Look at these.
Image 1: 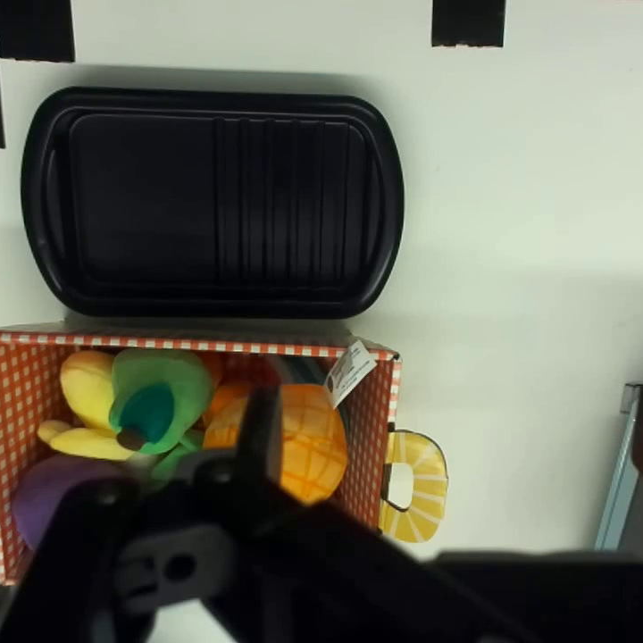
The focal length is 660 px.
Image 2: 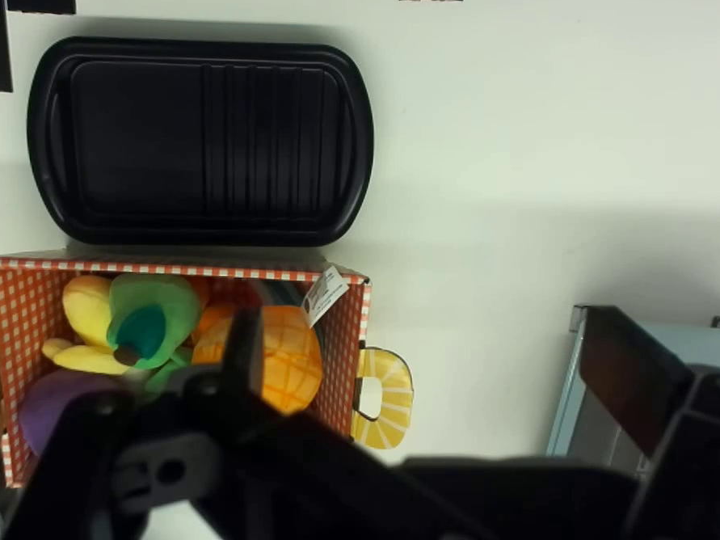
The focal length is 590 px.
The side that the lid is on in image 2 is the left.
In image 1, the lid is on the left.
